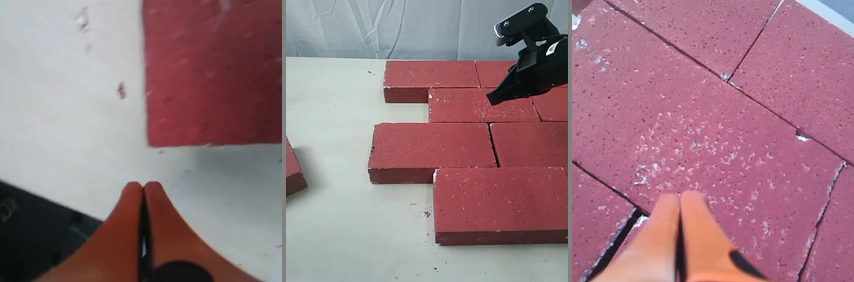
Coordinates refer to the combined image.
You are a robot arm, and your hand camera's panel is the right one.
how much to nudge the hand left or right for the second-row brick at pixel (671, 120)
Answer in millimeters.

Left 7mm.

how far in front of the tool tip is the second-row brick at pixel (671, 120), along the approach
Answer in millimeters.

138mm.

